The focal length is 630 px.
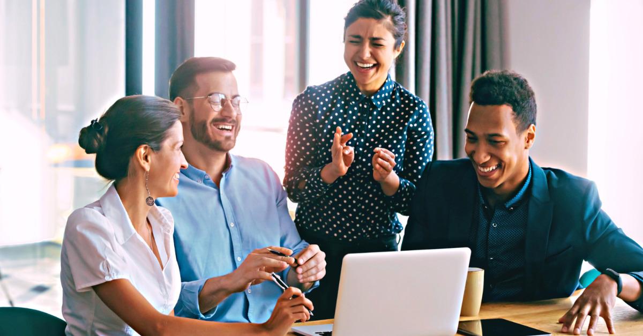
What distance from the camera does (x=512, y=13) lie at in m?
3.87

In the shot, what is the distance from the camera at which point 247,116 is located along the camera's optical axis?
3482 millimetres

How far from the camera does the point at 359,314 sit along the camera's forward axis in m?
1.38

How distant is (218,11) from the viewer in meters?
3.25

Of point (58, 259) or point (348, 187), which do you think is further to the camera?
point (58, 259)

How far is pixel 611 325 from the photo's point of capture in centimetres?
158

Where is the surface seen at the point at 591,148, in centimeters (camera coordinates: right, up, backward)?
(171, 13, -398)

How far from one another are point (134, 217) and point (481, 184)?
1063 mm

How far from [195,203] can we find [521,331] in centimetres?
101

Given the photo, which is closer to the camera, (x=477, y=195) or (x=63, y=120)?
(x=477, y=195)

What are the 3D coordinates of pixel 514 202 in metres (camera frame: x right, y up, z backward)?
(0.60, -0.11, -1.95)

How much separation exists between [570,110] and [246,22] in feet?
6.67

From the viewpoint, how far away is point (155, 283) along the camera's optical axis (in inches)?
61.9

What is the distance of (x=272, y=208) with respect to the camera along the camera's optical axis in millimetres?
2094

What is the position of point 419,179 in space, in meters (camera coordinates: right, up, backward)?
(0.35, -0.04, -2.25)

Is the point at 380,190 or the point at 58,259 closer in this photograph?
the point at 380,190

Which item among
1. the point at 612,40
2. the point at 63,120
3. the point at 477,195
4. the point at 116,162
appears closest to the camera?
the point at 116,162

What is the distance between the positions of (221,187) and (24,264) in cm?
125

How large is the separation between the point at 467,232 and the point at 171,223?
2.99 feet

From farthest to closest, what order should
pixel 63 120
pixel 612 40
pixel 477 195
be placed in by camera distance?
pixel 612 40, pixel 63 120, pixel 477 195

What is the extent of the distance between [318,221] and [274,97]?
53.9 inches

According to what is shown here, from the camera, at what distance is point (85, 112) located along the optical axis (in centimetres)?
285

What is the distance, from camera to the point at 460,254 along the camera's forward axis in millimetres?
1473
